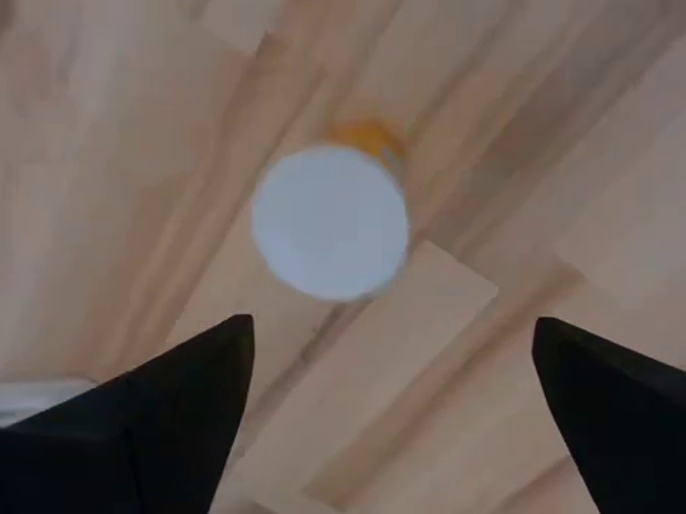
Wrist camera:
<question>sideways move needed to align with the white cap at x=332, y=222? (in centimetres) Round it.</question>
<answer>Left 2 centimetres</answer>
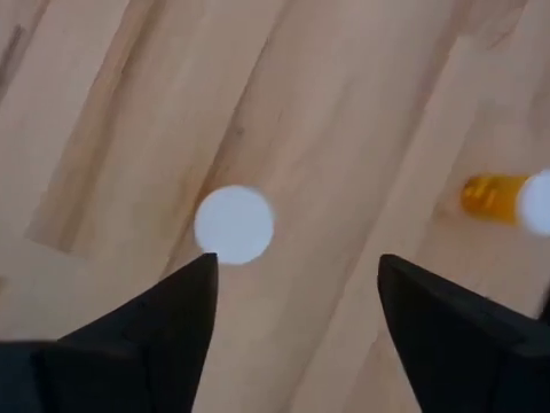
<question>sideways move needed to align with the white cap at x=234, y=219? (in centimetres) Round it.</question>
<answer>Left 3 centimetres</answer>
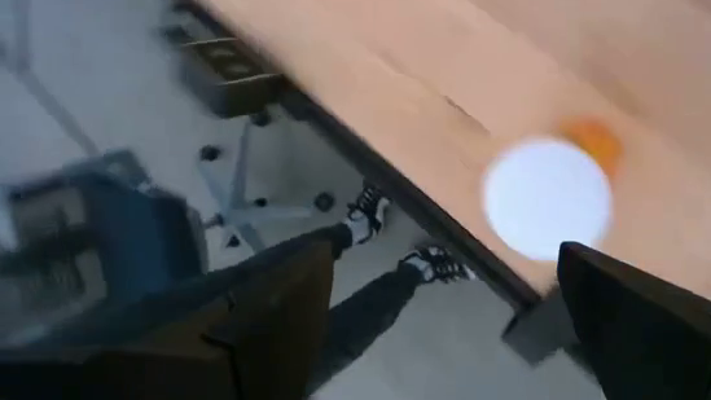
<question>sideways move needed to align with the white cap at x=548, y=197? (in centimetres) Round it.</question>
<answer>Right 4 centimetres</answer>
